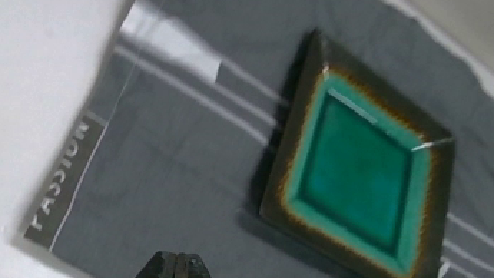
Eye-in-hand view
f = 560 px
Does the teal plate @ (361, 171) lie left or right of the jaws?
Right

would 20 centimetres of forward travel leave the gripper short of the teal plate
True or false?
True

